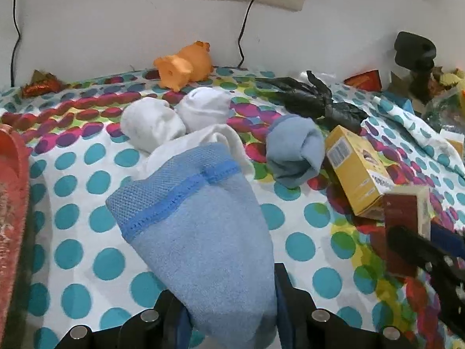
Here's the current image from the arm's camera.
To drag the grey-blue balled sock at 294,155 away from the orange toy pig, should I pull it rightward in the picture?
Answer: yes
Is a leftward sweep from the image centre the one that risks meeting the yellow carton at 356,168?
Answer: no
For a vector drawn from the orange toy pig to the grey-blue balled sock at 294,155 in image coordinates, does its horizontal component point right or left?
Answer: right
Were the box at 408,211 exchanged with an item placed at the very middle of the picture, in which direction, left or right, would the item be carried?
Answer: right
